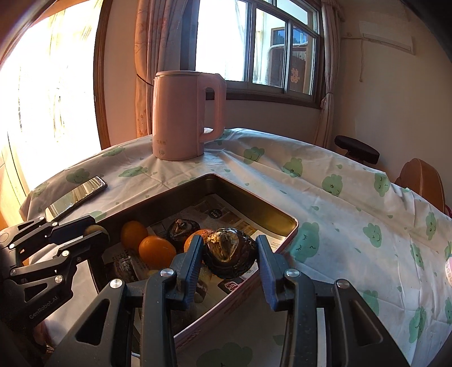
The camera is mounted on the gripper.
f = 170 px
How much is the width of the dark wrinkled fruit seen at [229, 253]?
34 millimeters
